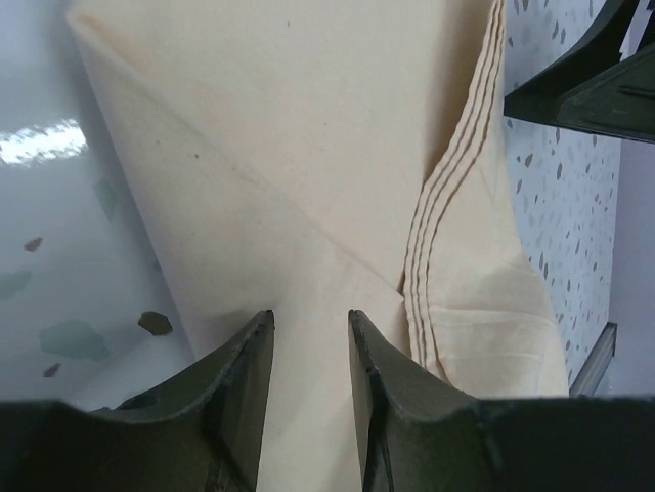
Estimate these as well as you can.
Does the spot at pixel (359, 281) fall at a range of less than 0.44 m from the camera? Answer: yep
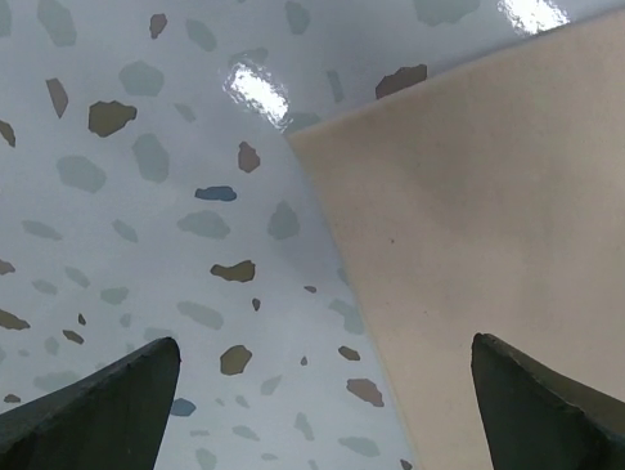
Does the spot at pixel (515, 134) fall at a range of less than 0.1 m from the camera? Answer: nope
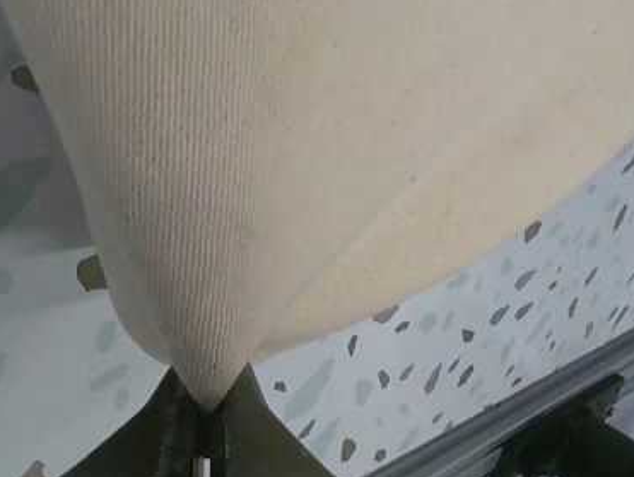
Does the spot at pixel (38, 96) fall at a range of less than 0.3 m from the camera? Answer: yep
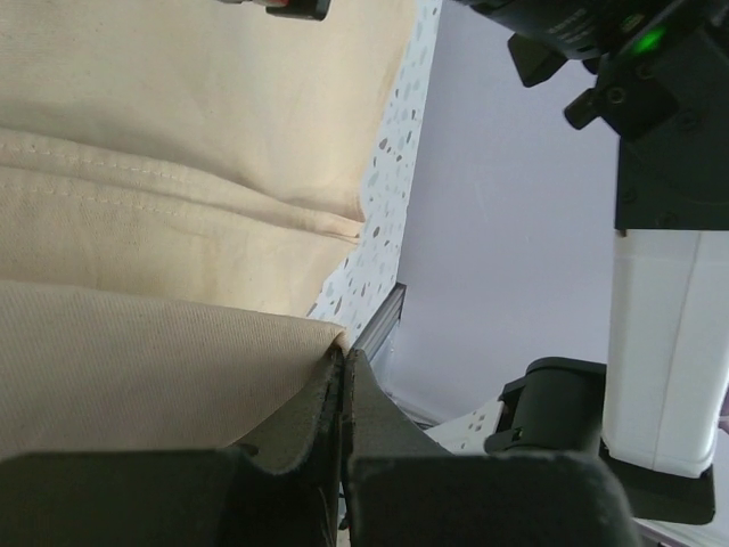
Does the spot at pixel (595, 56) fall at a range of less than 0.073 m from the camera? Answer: nope
